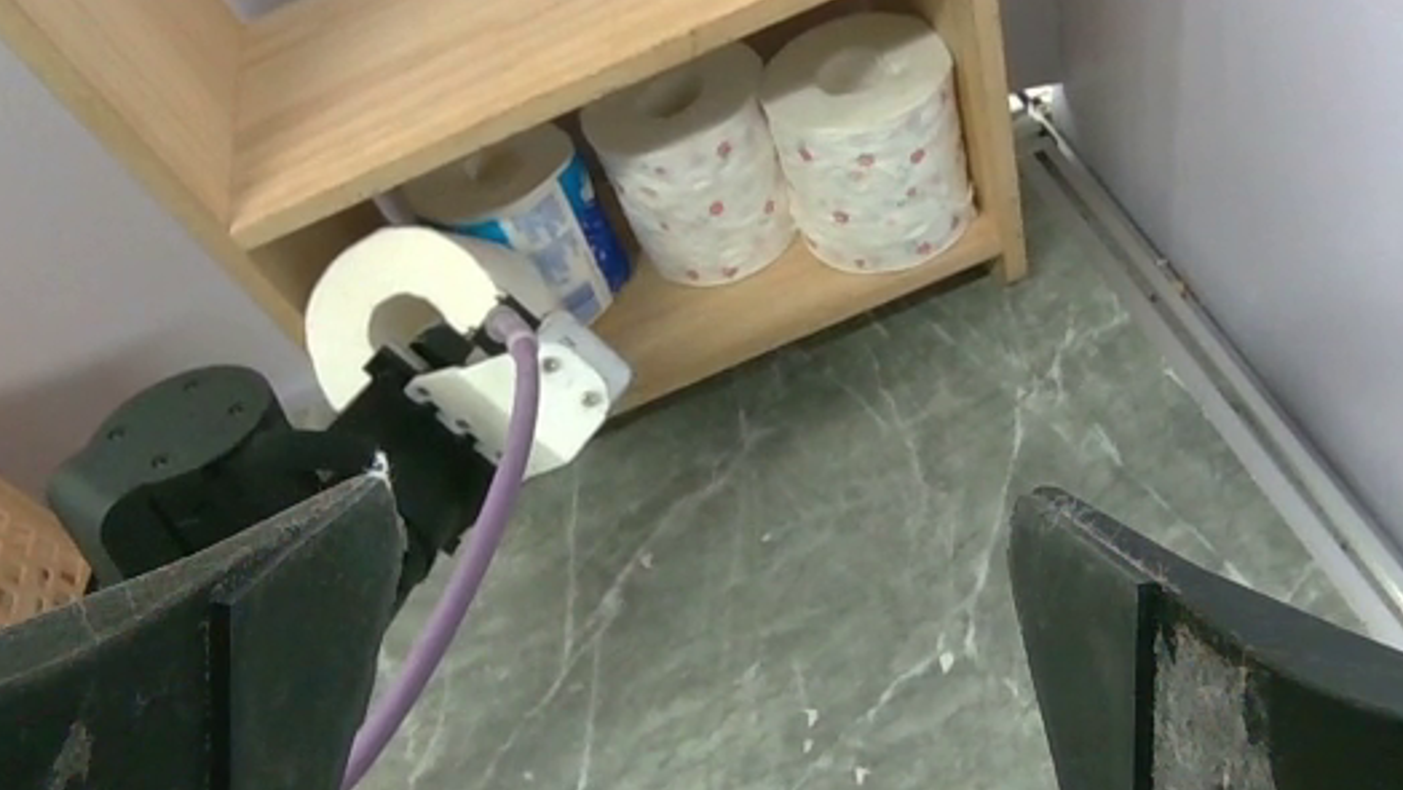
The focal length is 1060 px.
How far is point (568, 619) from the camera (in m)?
0.641
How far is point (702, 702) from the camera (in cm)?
58.5
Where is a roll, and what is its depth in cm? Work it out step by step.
Location: (863, 113)
Endpoints: (847, 16), (885, 270)
Size in the image = sqrt((885 - 847)^2 + (270 - 16)^2) = 257 px
Actual size ≈ 15.1 cm
Distance from the camera = focal length * actual size / size in the image = 1060 * 15.1 / 257 = 62.3 cm
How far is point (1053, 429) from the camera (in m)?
0.627
